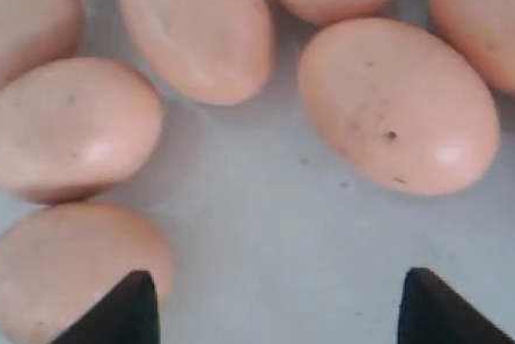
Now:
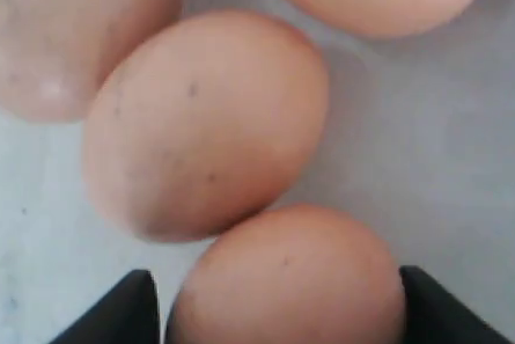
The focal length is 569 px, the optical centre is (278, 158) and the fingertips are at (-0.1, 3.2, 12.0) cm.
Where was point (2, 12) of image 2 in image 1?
out of view
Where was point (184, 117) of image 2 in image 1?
[62, 115]
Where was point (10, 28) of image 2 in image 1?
out of view
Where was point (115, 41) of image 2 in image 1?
[26, 57]
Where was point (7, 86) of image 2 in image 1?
out of view
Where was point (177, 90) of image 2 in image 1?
[60, 98]
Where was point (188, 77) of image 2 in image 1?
[68, 91]
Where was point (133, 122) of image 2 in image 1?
[26, 112]
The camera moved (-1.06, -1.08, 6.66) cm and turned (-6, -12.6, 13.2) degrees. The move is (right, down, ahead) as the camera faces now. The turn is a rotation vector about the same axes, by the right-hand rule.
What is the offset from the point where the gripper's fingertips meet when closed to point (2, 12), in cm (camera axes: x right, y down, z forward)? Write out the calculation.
Match in image 1: out of view, so can't triangulate
Depth ≈ 11.9 cm
Right of the camera = (x - centre x) * depth / focal length = (2 - 278) * 11.9 / 569 = -5.8 cm
Down from the camera = (y - centre y) * depth / focal length = (12 - 158) * 11.9 / 569 = -3.1 cm
Offset = (right, down, depth) - fingertips = (-5.8, -3.1, 11.9) - (-0.1, 3.2, 12.0) = (-5.7, -6.3, -0.1) cm
Between the fingers? no
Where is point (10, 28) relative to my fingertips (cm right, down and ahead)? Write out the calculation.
Match in image 1: out of view, so can't triangulate
Depth ≈ 11.9 cm
Right of the camera = (x - centre x) * depth / focal length = (10 - 278) * 11.9 / 569 = -5.6 cm
Down from the camera = (y - centre y) * depth / focal length = (28 - 158) * 11.9 / 569 = -2.7 cm
Offset = (right, down, depth) - fingertips = (-5.6, -2.7, 11.9) - (-0.1, 3.2, 12.0) = (-5.5, -5.9, -0.1) cm
Between the fingers? no
